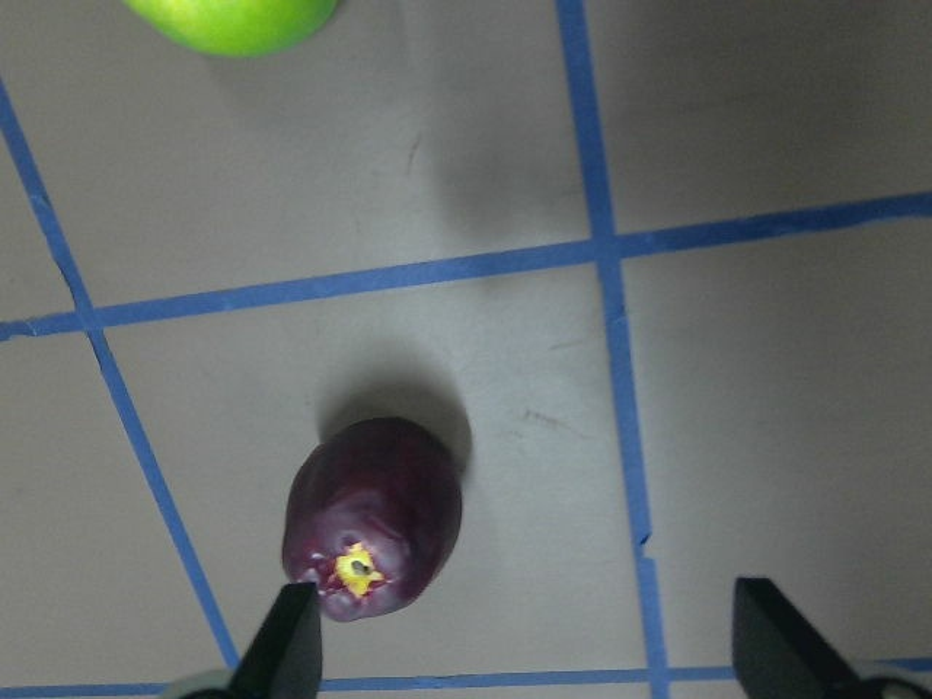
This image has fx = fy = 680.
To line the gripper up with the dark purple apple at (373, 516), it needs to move 0.049m to the left.
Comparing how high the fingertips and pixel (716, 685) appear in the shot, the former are higher.
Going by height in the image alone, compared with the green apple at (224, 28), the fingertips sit lower.
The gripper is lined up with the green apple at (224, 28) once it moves 0.086m to the left and 0.149m up.
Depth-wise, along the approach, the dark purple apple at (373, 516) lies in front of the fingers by 0.091m.
